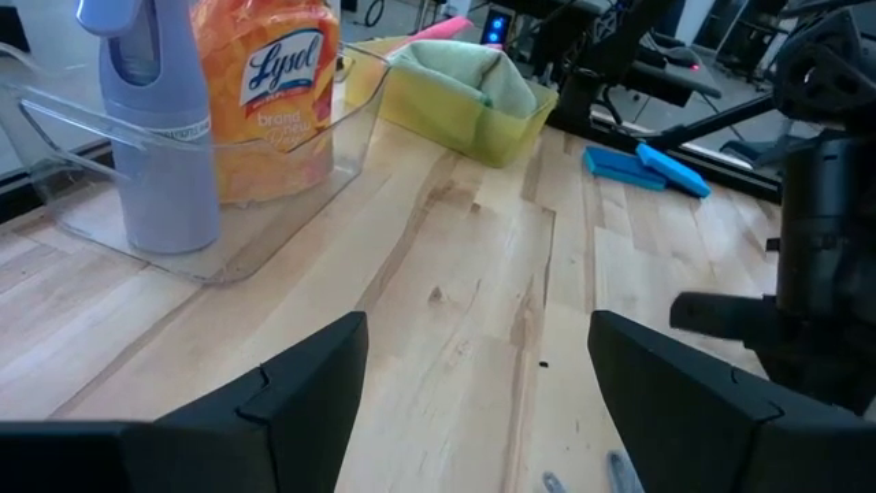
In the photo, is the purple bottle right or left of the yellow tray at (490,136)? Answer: left
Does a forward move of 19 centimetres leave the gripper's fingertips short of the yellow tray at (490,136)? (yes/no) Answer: yes
